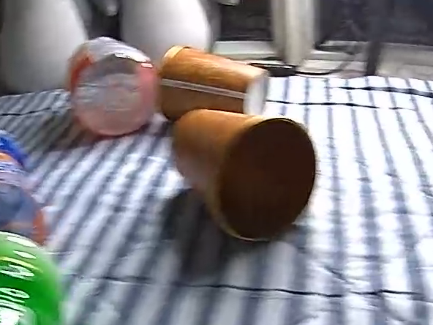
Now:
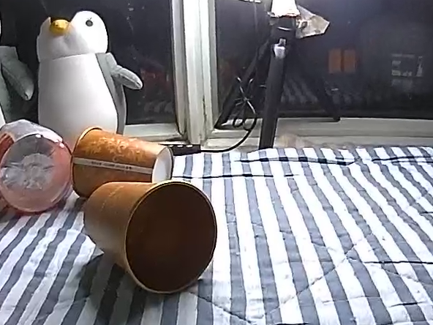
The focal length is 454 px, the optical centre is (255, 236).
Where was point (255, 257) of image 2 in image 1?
[358, 203]
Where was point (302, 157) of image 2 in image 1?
[409, 89]
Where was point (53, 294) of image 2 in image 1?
[131, 233]
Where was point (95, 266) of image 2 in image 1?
[180, 202]
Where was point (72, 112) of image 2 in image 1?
[159, 29]
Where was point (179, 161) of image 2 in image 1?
[276, 83]
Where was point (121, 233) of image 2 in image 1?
[210, 170]
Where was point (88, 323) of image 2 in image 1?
[168, 270]
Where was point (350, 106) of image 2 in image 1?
out of view
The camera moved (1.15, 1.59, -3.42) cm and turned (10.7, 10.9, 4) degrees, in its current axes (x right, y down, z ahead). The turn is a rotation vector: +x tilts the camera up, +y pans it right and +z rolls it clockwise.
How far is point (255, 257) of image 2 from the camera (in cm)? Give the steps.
Match in image 1: (358, 203)
Lens distortion: small
With the camera's turn undone = (358, 203) rotated by (-10.7, -10.9, -4) degrees = (270, 284)
Disparity in y = 284 − 257 = 27 px
Pixels from centre = 284 − 236 = 48 px
Depth = (focal length × move down − pixels from centre × move ahead) ÷ disparity = (454 × 1.59 − 48 × (-3.42)) ÷ 27 = (721.86 − (-164.16)) ÷ 27 = 886.02 ÷ 27 = 32.8 cm
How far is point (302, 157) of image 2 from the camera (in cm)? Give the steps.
Match in image 1: (409, 89)
Lens distortion: too large to triangulate
Estimated depth ≈ 51.1 cm
